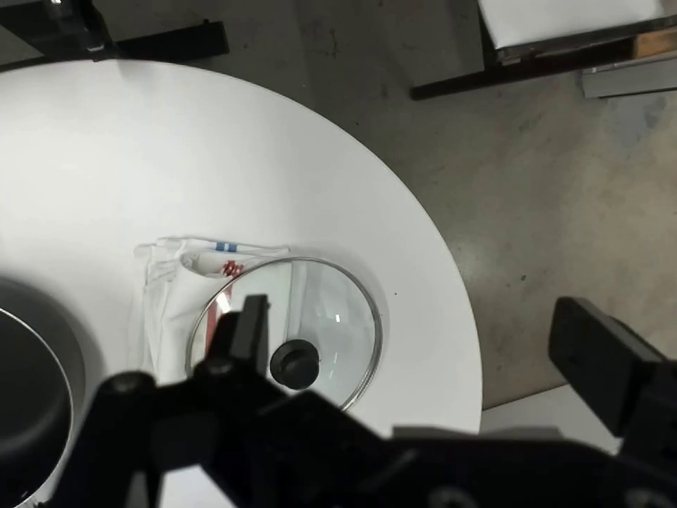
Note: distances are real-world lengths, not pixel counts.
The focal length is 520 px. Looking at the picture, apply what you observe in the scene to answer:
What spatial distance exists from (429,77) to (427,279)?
3.044 feet

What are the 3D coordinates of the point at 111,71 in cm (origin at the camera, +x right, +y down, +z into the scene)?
(-24.5, -19.7, 54.6)

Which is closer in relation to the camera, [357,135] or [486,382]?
[357,135]

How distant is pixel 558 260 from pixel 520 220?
19.3 cm

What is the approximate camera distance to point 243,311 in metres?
0.145

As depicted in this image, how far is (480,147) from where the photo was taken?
152.0cm

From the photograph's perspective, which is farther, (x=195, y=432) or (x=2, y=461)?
(x=2, y=461)

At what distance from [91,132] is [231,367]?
52.6cm

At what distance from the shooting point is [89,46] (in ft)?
1.519

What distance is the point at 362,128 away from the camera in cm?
142.1

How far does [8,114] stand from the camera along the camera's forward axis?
52.9 cm

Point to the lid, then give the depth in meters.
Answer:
(320, 317), 0.651 meters

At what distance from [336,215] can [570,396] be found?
136.0 cm

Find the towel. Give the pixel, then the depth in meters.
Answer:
(172, 299), 0.538 meters

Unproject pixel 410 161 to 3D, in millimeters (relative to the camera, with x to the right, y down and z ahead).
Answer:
(200, -260, 1473)

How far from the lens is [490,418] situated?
1.667 m

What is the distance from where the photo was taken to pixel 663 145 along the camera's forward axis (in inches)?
65.82

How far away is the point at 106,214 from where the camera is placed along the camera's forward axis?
0.571m

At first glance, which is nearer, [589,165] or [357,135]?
[357,135]
